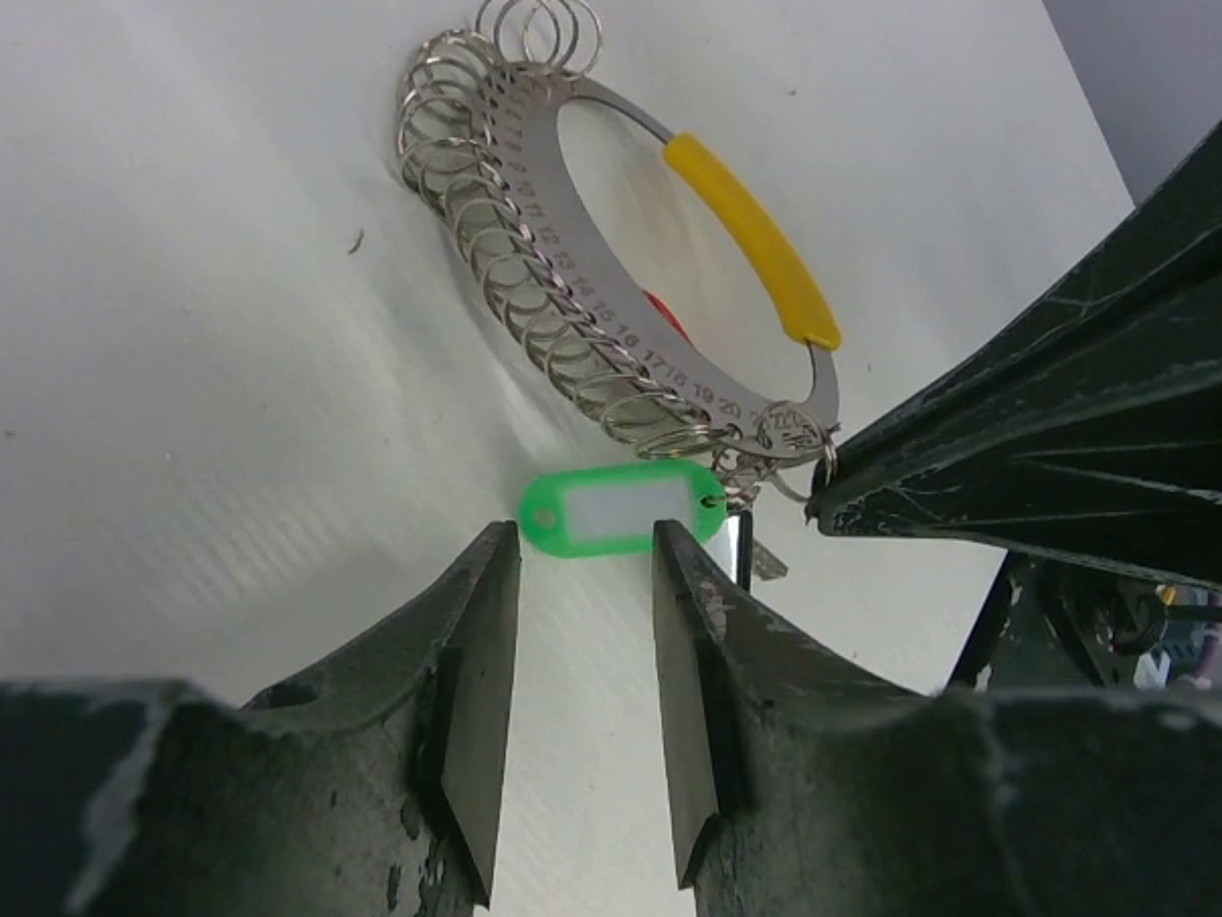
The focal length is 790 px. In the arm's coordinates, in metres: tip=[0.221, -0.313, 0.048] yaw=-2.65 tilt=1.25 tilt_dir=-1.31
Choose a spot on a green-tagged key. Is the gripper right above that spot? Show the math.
Green-tagged key: pixel (597, 509)
Going straight down, the gripper lands at: (482, 562)
Offset right in the picture ≈ 0.015 m
Offset up in the picture ≈ 0.010 m
Picture right, in the arm's axes = (cos(yaw), sin(yaw)) = (cos(-2.65), sin(-2.65)) = (-0.882, -0.472)
Picture up, in the arm's axes = (-sin(yaw), cos(yaw)) = (0.472, -0.882)
Move = offset right · picture right + offset up · picture up = 0.015 · (-0.882, -0.472) + 0.010 · (0.472, -0.882) = (-0.009, -0.016) m
Goal = tip + move = (0.221, -0.313) + (-0.009, -0.016) = (0.212, -0.329) m
Length of the move = √((-0.009)² + (-0.016)²) = 0.018 m
Lined up (within 0.02 m)? 0.018 < 0.02, so yes
